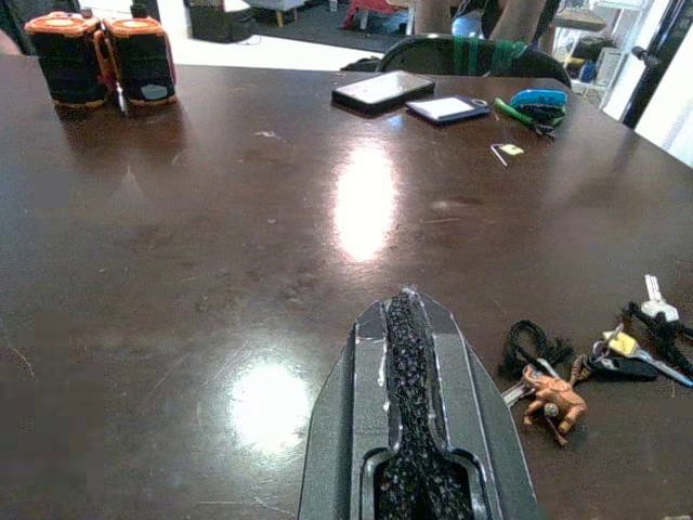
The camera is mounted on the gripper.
The distance between the lens and the point at (561, 313) is 30cm.
Measured point to point, the point at (420, 271) and the point at (203, 225) are 18cm apart.
In camera coordinates, the point at (420, 271) has a depth of 33cm.
